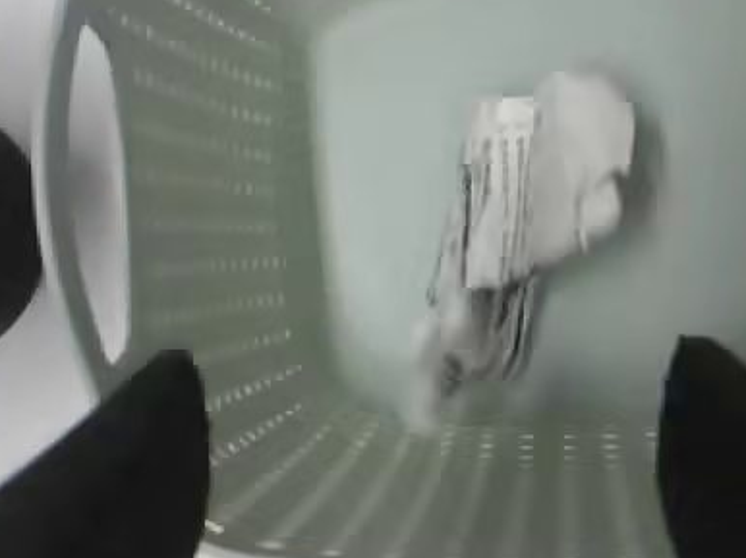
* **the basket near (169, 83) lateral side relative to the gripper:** Left.
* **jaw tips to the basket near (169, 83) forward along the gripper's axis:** 10.4cm.
